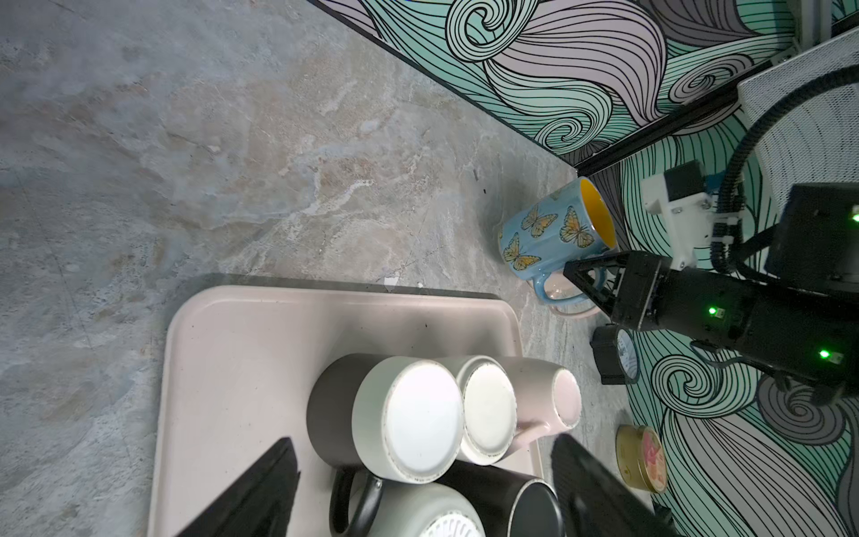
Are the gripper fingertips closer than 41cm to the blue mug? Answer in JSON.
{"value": true}
